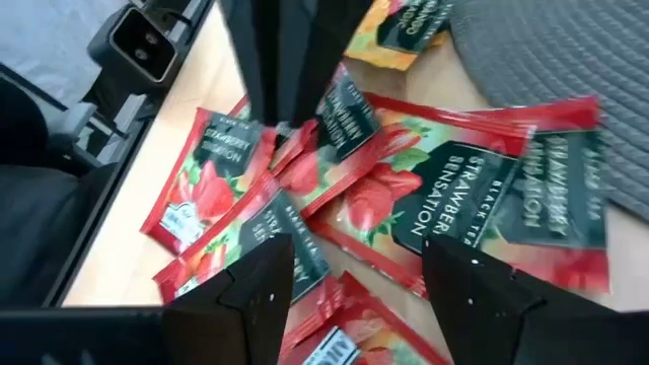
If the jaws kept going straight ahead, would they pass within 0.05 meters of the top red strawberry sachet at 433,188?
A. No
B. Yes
B. Yes
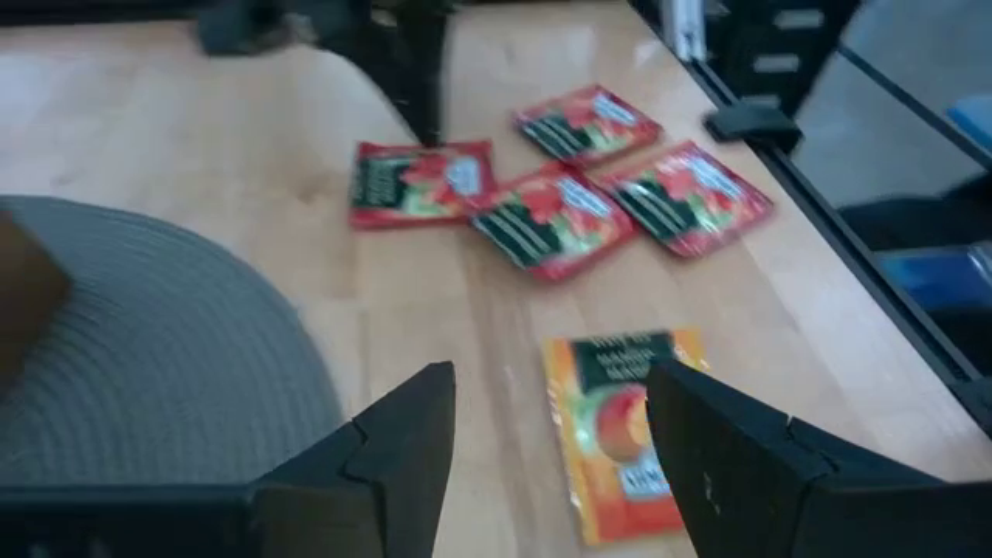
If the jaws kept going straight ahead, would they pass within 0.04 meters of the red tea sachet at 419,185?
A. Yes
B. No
B. No
